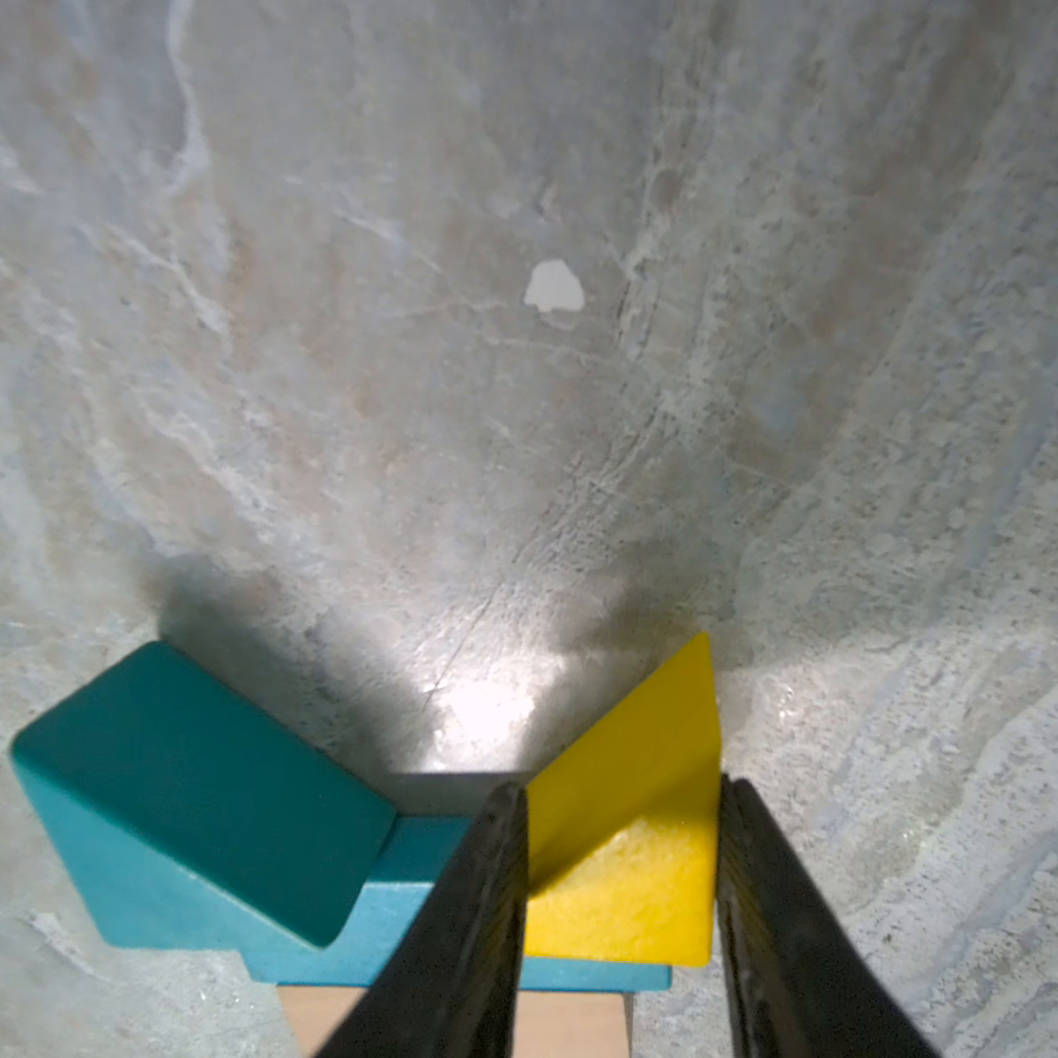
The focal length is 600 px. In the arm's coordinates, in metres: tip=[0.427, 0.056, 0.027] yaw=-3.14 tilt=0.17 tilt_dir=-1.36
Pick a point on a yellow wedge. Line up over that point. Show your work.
Yellow wedge: at (629, 824)
Where the gripper would land: (611, 862)
Gap right in the image ≈ 0.003 m
Gap up in the image ≈ 0.013 m
Image right, in the arm's axes = (cos(yaw), sin(yaw)) = (cos(-3.14), sin(-3.14)) = (-1.000, -0.002)
Image up, in the arm's axes = (-sin(yaw), cos(yaw)) = (0.002, -1.000)
Move = gap right * image right + gap up * image up = 0.003 * (-1.000, -0.002) + 0.013 * (0.002, -1.000) = (-0.003, -0.013) m
Goal = tip + move = (0.427, 0.056) + (-0.003, -0.013) = (0.424, 0.043) m
Distance to move = sqrt((-0.003)^2 + (-0.013)^2) = 0.013 m
Already lined up (within 0.02 m)? 0.013 < 0.02, so yes
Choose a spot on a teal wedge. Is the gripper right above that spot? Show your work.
Teal wedge: at (187, 769)
Where the gripper would land: (611, 862)
Gap right in the image ≈ -0.069 m
Gap up in the image ≈ 0.012 m
Image right, in the arm's axes = (cos(yaw), sin(yaw)) = (cos(-3.14), sin(-3.14)) = (-1.000, -0.002)
Image up, in the arm's axes = (-sin(yaw), cos(yaw)) = (0.002, -1.000)
Move = gap right * image right + gap up * image up = -0.069 * (-1.000, -0.002) + 0.012 * (0.002, -1.000) = (0.069, -0.012) m
Goal = tip + move = (0.427, 0.056) + (0.069, -0.012) = (0.496, 0.044) m
Distance to move = sqrt(0.069^2 + (-0.012)^2) = 0.070 m
Lined up (within 0.02 m)? 0.070 >= 0.02, so no
